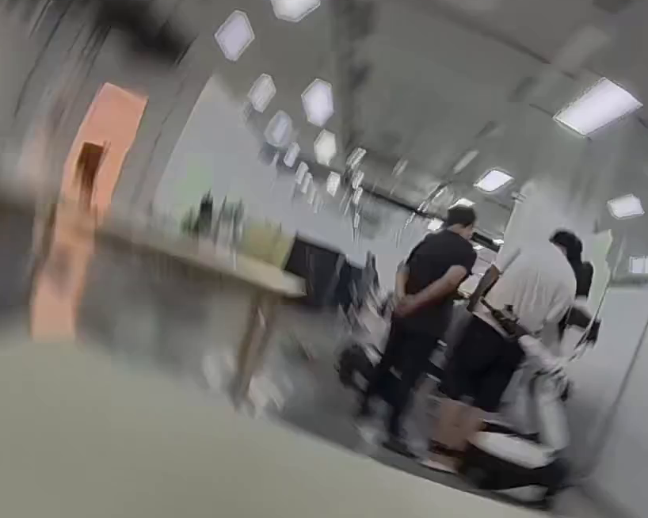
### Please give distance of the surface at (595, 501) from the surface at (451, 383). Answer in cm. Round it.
About 146 cm.

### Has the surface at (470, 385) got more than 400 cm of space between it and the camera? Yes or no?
No.

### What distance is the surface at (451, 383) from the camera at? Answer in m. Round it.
About 2.45 m.

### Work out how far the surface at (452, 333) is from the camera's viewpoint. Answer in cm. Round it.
About 261 cm.

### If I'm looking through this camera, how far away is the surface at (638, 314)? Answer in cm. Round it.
About 303 cm.

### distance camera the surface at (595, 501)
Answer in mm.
About 2404 mm.

